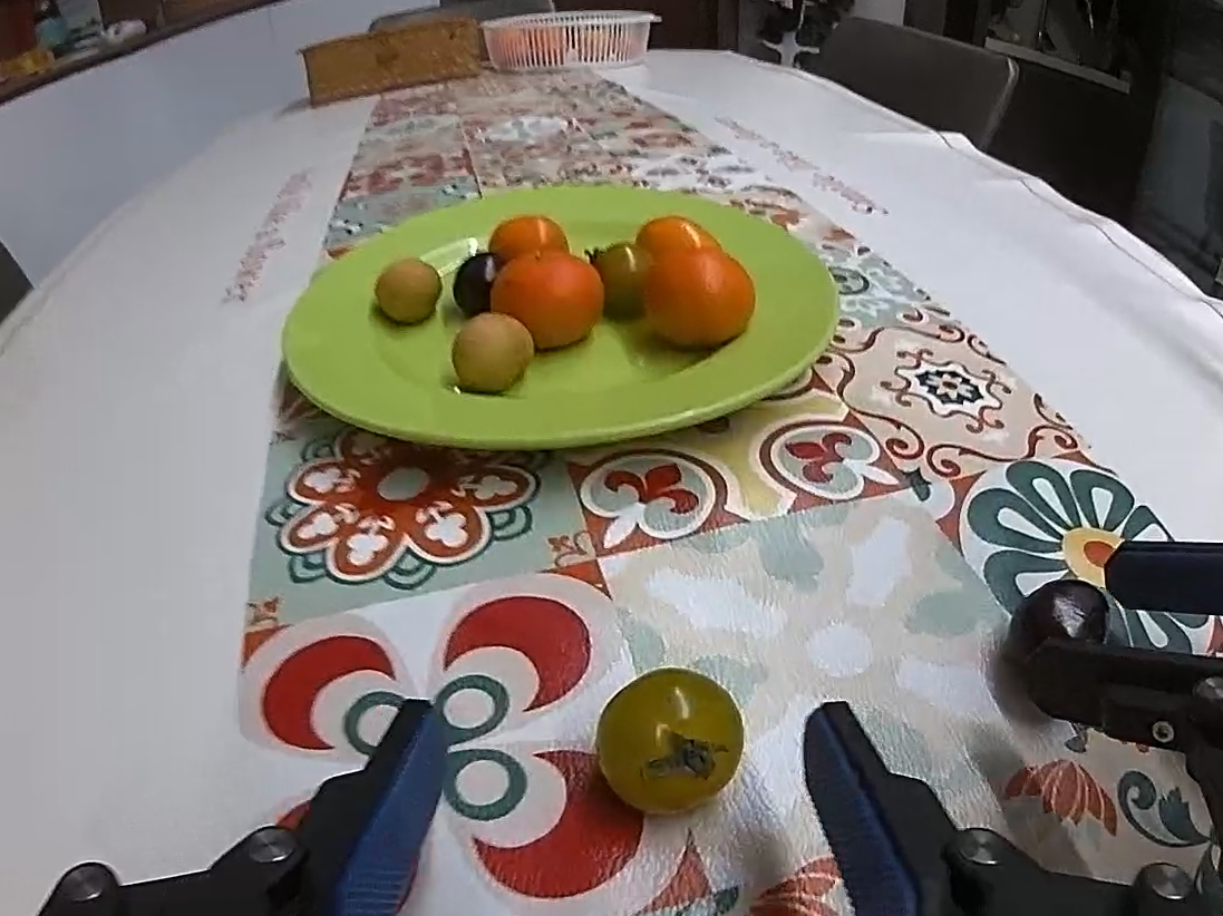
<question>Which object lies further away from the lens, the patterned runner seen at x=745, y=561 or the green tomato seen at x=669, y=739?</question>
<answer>The patterned runner</answer>
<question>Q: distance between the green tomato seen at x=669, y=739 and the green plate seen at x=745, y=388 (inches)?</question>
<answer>4.5 in</answer>
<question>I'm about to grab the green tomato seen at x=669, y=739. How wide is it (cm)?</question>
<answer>2.8 cm</answer>
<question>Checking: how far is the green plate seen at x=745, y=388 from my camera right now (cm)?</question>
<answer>19.8 cm</answer>
